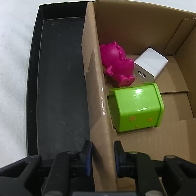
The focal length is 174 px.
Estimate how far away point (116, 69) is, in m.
0.204
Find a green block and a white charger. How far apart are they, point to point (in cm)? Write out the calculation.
Green block: at (136, 109), depth ~ 17.5 cm
White charger: at (150, 63), depth ~ 22.8 cm
Difference across the image ~ 6.8 cm
Depth difference = 22.8 - 17.5 = 5.3 cm
Total distance = sqrt(difference across the image**2 + depth difference**2) = sqrt(6.8**2 + 5.3**2) = 8.6 cm
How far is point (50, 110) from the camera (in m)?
0.214
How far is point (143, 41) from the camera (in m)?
0.227
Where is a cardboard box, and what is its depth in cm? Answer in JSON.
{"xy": [93, 80], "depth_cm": 14.3}
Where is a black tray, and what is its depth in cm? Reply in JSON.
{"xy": [57, 89], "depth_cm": 22.7}
